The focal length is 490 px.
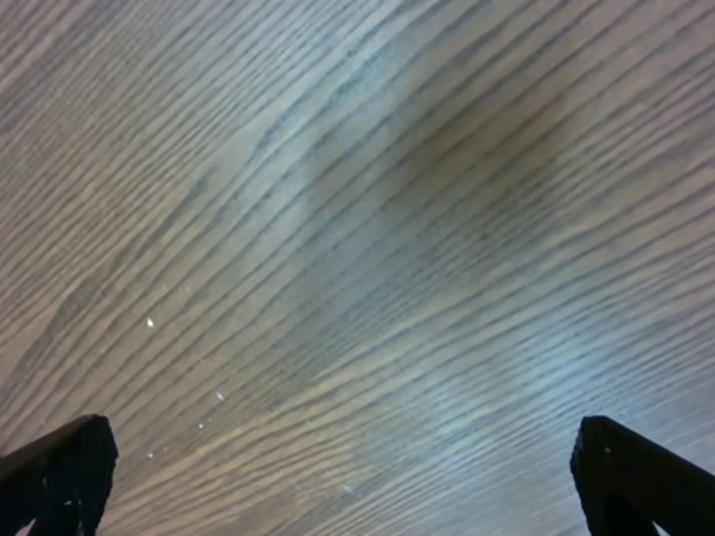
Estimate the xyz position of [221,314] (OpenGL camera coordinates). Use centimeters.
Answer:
(-7.4, -2.6, -26.0)

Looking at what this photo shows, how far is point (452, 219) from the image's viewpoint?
0.757 ft

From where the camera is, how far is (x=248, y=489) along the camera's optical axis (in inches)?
11.88

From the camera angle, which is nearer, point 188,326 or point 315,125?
point 315,125

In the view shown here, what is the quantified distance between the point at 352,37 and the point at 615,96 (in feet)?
0.37

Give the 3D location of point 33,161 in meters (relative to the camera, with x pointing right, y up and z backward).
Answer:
(-0.166, 0.055, -0.239)

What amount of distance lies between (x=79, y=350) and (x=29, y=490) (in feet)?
0.78

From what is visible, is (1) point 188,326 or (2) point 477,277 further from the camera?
(1) point 188,326

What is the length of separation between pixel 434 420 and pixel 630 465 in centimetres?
20.0

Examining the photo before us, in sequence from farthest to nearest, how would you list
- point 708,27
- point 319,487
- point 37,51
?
1. point 319,487
2. point 37,51
3. point 708,27

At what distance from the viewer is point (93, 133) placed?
23.1 centimetres

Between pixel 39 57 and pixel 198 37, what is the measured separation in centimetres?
8.0

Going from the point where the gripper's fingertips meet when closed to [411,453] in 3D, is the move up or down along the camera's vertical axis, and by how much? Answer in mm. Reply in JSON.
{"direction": "down", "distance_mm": 73}

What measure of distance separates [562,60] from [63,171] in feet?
0.79

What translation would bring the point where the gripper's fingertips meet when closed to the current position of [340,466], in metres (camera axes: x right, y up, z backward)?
(-0.006, -0.084, -0.194)

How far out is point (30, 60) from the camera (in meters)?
0.22

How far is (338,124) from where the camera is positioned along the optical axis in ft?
0.72

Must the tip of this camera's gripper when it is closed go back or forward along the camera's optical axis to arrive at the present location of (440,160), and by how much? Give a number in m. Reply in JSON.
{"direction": "forward", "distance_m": 0.127}

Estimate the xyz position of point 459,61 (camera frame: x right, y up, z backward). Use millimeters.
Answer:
(43, 88, -207)

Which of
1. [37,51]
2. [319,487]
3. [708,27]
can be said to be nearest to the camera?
[708,27]

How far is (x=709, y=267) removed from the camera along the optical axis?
22.8 cm

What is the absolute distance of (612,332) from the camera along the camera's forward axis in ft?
0.80

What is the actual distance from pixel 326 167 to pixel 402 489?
0.20 meters

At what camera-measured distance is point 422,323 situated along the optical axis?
25.1 centimetres

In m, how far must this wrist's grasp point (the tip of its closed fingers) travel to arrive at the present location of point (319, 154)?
0.16

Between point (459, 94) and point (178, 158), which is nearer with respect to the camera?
point (459, 94)

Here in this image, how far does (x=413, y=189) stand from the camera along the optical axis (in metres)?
0.23
